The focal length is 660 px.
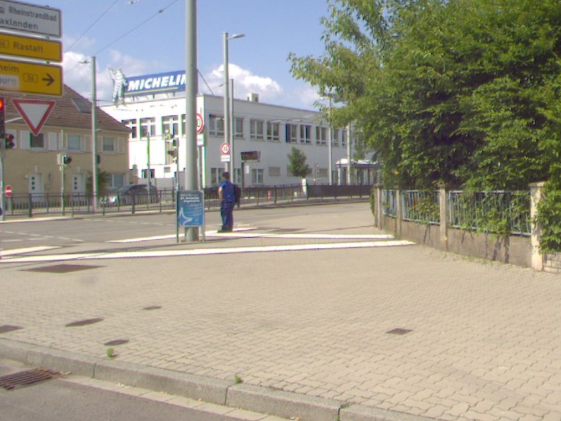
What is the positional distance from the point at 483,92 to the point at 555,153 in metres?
1.80

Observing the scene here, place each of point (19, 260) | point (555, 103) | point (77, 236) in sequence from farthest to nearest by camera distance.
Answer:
point (77, 236) > point (19, 260) > point (555, 103)

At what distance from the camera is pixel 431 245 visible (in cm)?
1308

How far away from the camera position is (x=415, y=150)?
42.6 ft

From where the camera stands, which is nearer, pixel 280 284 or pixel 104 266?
pixel 280 284

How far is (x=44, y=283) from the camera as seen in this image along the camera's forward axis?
34.9 ft

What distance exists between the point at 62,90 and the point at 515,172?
10056 mm

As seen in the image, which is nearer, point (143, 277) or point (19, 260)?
point (143, 277)

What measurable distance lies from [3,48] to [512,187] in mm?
10535

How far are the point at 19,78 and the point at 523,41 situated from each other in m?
10.3

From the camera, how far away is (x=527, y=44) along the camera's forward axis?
9231 millimetres

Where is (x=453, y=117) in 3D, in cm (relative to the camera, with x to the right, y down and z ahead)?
(307, -158, 1139)

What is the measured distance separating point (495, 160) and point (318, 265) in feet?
11.2

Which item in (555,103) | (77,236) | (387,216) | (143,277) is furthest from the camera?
(77,236)

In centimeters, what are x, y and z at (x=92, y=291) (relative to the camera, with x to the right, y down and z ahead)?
(-243, 104, 960)

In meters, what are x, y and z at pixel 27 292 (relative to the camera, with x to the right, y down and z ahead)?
(-3.31, 1.04, 9.85)

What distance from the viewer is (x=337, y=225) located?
21.6 meters

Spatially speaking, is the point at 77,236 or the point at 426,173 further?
the point at 77,236

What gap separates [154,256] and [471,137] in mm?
6688

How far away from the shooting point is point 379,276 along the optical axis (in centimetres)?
942

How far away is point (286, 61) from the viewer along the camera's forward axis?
15.7 meters

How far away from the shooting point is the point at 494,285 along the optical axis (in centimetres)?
814

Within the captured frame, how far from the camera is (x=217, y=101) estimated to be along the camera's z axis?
68.9m
